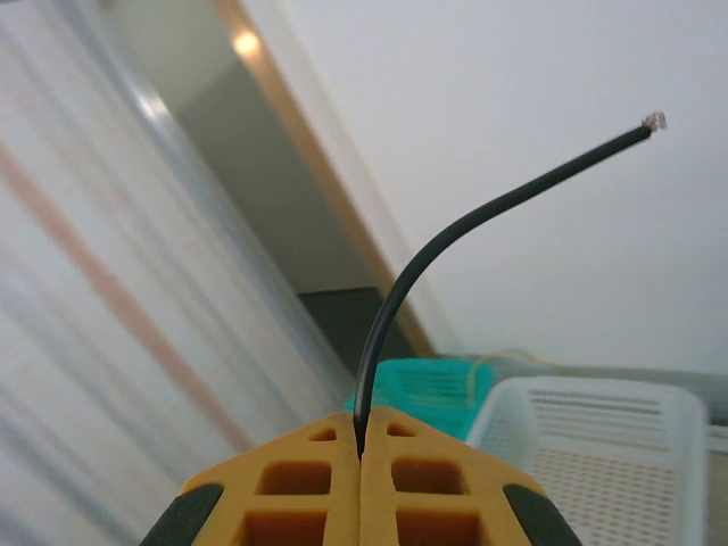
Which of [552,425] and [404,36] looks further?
[552,425]

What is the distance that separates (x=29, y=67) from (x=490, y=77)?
0.684 metres

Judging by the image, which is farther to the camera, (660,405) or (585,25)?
(660,405)

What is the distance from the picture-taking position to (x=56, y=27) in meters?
0.709

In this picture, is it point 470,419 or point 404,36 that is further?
point 470,419

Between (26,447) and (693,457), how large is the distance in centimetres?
84.3

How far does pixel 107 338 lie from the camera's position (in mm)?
721

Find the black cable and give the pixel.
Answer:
[393,307]

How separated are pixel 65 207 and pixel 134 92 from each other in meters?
0.233

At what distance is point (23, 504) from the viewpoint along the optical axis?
24.64 inches

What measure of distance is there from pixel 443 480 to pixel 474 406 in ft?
2.134

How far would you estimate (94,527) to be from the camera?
681mm

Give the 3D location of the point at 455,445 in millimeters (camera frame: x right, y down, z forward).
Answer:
(16, 29, 75)

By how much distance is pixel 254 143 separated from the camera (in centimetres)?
248.9

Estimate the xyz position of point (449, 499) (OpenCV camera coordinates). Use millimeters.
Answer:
(12, 31, 60)

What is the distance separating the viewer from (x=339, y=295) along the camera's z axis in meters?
3.641

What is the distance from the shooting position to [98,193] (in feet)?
2.396

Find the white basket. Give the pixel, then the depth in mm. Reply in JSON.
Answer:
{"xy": [592, 438], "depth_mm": 624}

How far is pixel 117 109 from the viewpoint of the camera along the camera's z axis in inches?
29.87
